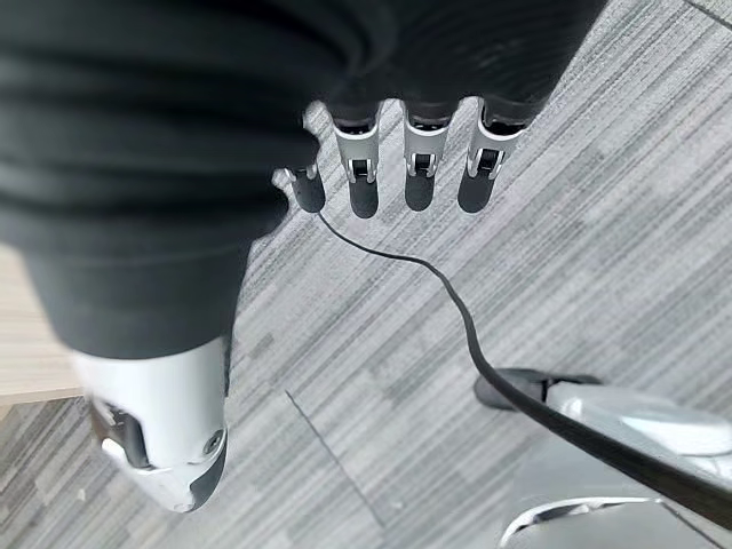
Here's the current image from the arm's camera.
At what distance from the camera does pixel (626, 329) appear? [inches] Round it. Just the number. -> 20
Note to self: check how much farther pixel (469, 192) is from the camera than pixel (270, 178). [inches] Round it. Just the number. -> 4
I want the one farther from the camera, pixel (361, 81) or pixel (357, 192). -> pixel (357, 192)
